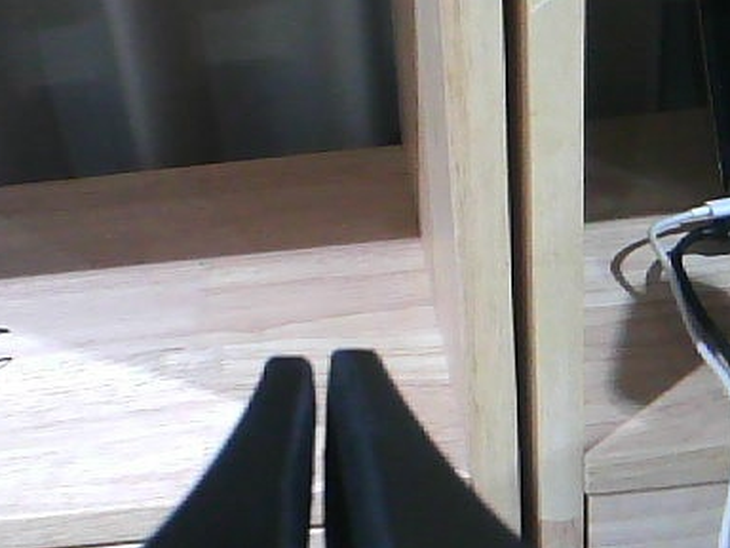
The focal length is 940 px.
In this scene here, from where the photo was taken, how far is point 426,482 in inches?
3.46

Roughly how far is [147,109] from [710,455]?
45.5 centimetres

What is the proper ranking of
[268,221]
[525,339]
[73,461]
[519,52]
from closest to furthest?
1. [519,52]
2. [525,339]
3. [73,461]
4. [268,221]

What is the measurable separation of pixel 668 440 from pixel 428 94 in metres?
0.15

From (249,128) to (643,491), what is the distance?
0.41 metres

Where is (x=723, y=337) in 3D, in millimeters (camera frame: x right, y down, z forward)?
(139, 24, 381)

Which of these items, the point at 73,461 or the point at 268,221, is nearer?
the point at 73,461

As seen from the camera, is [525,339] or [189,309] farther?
[189,309]

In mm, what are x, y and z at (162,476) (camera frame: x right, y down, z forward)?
(-76, 75, 359)

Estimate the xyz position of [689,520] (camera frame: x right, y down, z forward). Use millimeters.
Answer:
(119, 90, 368)

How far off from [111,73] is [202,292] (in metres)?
0.26

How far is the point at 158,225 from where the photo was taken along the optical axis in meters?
0.54

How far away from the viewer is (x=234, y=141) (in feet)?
2.23

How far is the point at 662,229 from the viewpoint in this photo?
0.47 meters

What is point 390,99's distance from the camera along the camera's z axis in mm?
665

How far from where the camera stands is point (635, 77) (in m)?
0.66

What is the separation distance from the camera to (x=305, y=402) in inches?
4.06

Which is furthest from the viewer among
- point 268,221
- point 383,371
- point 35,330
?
point 268,221

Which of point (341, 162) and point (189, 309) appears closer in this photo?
point (189, 309)

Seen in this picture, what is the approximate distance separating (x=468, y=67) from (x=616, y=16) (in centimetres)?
41.1

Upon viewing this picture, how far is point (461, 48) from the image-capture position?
0.27m

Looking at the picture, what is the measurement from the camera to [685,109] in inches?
26.22

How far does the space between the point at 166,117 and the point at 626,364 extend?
15.75 inches
